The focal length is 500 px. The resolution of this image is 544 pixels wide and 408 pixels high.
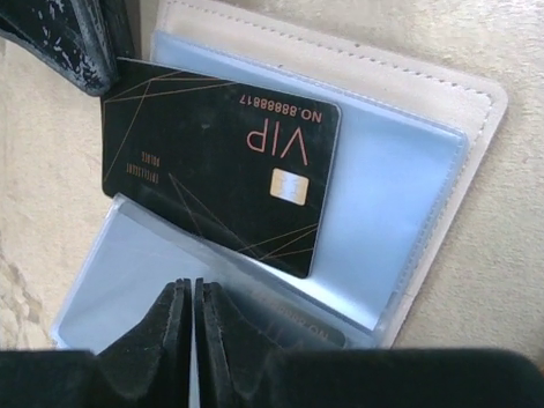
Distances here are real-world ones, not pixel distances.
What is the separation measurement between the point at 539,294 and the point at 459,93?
0.176 ft

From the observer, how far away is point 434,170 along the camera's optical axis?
0.134 meters

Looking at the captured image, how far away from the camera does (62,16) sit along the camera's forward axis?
0.445ft

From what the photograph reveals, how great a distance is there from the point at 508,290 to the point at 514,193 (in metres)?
0.025

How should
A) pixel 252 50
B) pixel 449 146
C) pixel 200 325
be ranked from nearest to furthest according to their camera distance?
pixel 200 325 → pixel 449 146 → pixel 252 50

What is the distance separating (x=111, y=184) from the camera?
17.8cm

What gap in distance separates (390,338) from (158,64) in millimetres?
109

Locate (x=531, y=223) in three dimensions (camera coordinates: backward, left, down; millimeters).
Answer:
(-133, -63, 5)

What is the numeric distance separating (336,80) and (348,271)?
0.054 m

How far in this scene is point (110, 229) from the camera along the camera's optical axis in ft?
0.552

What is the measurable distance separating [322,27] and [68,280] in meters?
0.140

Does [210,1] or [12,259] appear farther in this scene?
[12,259]

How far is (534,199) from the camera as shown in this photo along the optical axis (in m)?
0.132

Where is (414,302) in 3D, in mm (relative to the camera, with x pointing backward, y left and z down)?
(-147, -39, 27)

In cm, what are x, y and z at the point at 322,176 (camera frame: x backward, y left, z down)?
(-14.2, -1.3, -0.8)

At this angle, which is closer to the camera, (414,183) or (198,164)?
(414,183)

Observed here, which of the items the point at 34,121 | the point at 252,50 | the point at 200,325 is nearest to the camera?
the point at 200,325

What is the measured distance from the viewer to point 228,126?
0.494ft

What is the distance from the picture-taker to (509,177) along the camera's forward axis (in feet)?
0.438

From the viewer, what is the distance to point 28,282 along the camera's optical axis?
21.1 centimetres

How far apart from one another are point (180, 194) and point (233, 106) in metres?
0.034

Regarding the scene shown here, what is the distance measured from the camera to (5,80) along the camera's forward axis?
7.89 inches

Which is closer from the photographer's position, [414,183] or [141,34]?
[414,183]
